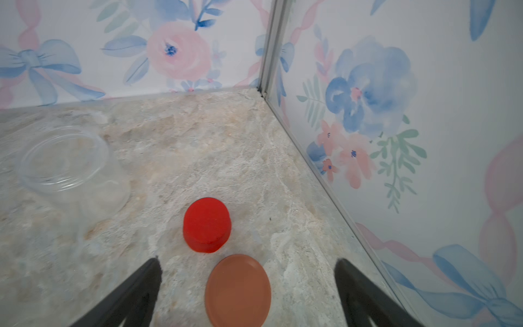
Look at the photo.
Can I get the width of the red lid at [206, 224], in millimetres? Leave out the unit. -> 67
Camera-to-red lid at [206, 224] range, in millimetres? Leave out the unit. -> 257
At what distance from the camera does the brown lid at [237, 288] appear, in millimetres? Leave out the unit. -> 227
